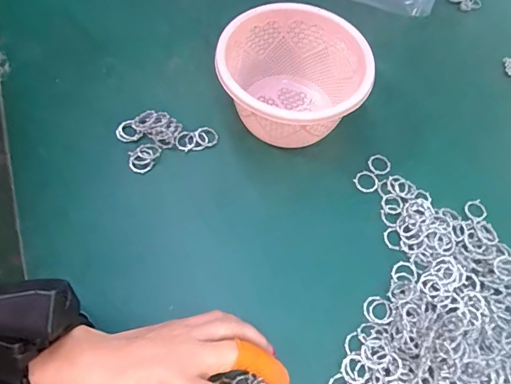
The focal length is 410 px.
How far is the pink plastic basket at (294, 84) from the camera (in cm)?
41.7
